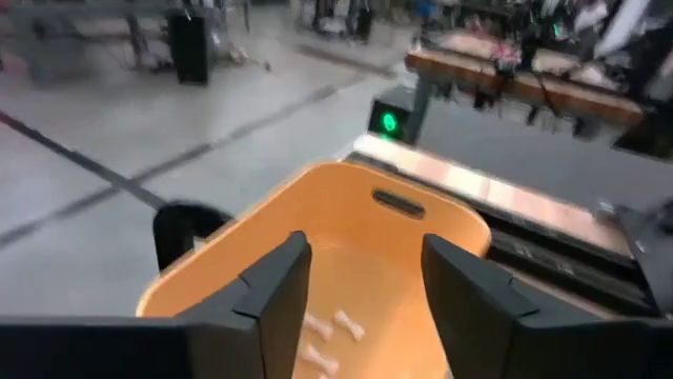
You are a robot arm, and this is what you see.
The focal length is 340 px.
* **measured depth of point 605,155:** 106.6 cm
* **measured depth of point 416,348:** 23.2 cm
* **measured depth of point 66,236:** 133.6 cm
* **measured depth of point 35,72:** 257.0 cm
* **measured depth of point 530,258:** 32.3 cm
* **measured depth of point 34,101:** 222.3 cm
